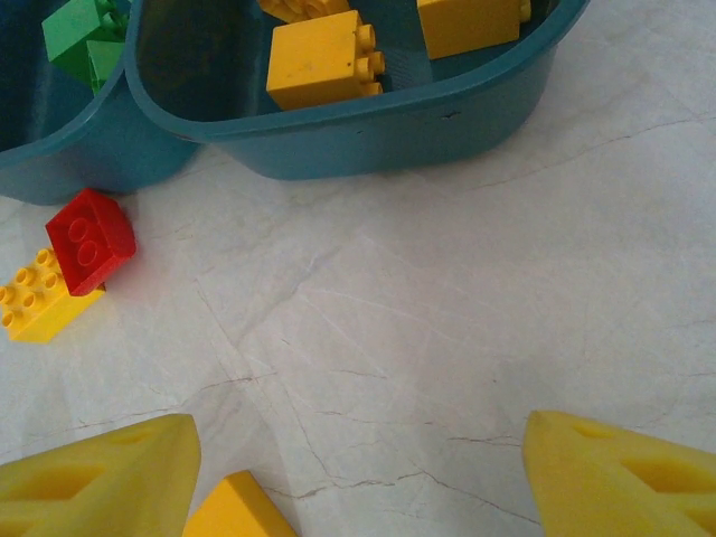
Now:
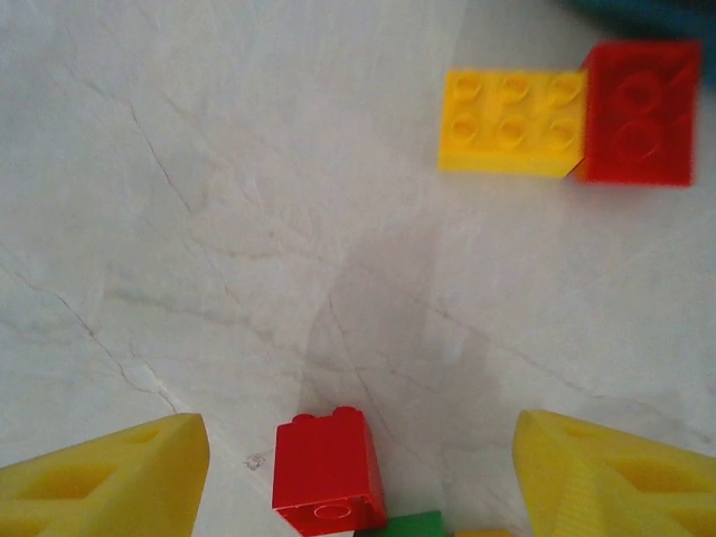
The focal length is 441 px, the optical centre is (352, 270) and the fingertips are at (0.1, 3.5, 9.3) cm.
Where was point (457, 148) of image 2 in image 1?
[15, 330]
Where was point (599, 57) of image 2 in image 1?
[50, 229]
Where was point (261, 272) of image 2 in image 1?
out of view
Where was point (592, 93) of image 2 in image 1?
[55, 249]
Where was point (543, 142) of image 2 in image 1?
[50, 292]
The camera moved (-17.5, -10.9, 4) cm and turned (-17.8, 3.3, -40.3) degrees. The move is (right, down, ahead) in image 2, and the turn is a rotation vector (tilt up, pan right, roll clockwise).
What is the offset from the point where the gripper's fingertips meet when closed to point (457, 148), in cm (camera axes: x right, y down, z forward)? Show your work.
In image 1: (15, 330)
Lens distortion: small
Without the rotation = (15, 330) rotated by (17.8, -3.3, 40.3) degrees = (38, -76)
Parallax in x = 38 - 457 = -419 px
Pixels from centre = 38 - 352 = -314 px
Depth = (focal length · move right - pixels from centre · move ahead) / parallax = (441 · (-17.5) - (-314) · 4) / (-419) = (-7717.5 - (-1256)) / (-419) = -6461.5 / (-419) = 15.4 cm
Right of the camera = (x - centre x) · depth / focal length = (457 - 352) · 15.4 / 441 = 3.7 cm
Down from the camera = (y - centre y) · depth / focal length = (148 - 270) · 15.4 / 441 = -4.3 cm
Offset = (right, down, depth) - fingertips = (3.7, -4.3, 15.4) - (0.1, 3.5, 9.3) = (3.6, -7.8, 6.1) cm
Between the fingers? no
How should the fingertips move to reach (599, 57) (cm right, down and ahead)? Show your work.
In image 1: (50, 229)
Lens distortion: small
Without the rotation = (50, 229) rotated by (17.8, -3.3, 40.3) degrees = (131, -158)
Parallax in x = 131 - 599 = -468 px
Pixels from centre = 131 - 352 = -221 px
Depth = (focal length · move right - pixels from centre · move ahead) / parallax = (441 · (-17.5) - (-221) · 4) / (-468) = (-7717.5 - (-884)) / (-468) = -6833.5 / (-468) = 14.6 cm
Right of the camera = (x - centre x) · depth / focal length = (599 - 352) · 14.6 / 441 = 8.2 cm
Down from the camera = (y - centre y) · depth / focal length = (57 - 270) · 14.6 / 441 = -7.1 cm
Offset = (right, down, depth) - fingertips = (8.2, -7.1, 14.6) - (0.1, 3.5, 9.3) = (8.1, -10.6, 5.3) cm
Between the fingers? no
